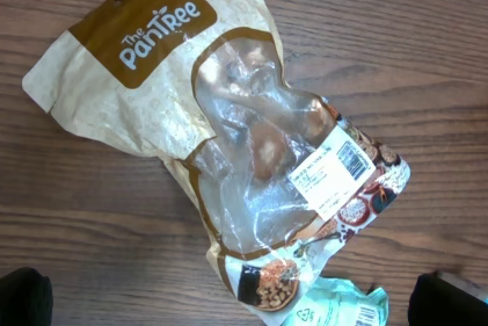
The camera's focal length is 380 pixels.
Prompt: A card covers exactly one half of the image, right or left. Which half must it be if the part of the snack bag at 154,80 is hidden?
Response: Left

Prompt: Is 'go right' good advice for getting the gripper to the little green packet at 335,323, judging by the camera view?
Response: Yes

